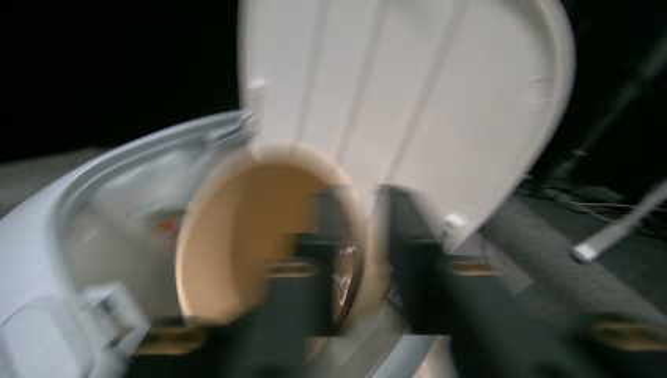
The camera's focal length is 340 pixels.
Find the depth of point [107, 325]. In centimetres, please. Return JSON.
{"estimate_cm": 12.7}
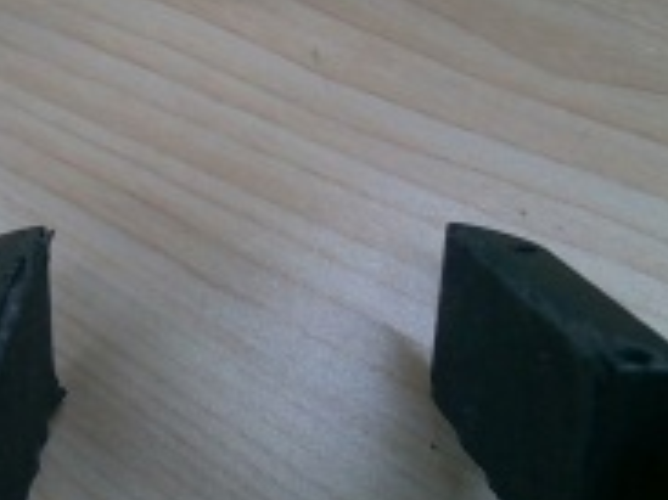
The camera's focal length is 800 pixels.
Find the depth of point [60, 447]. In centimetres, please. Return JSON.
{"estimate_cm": 9.9}
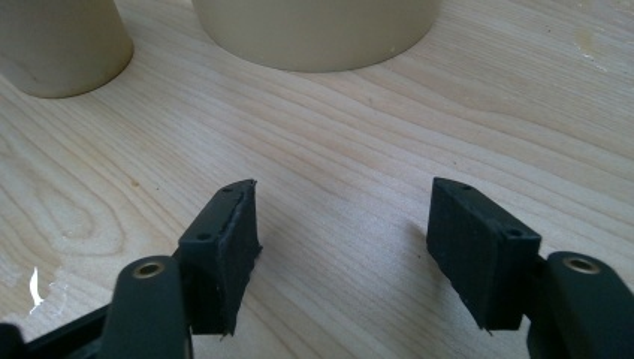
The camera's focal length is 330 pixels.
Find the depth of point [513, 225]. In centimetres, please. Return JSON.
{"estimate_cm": 6.4}
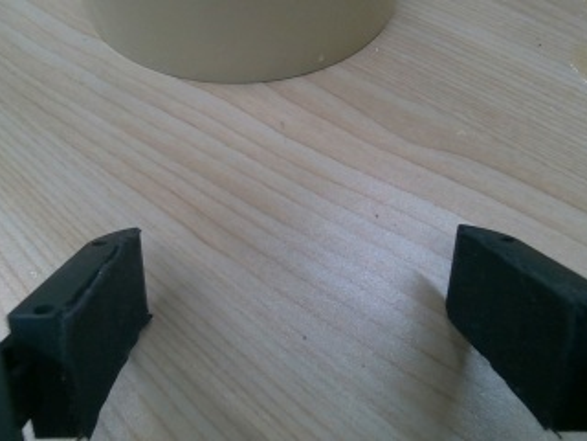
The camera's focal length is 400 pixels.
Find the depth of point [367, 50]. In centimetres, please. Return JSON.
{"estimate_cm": 15.3}
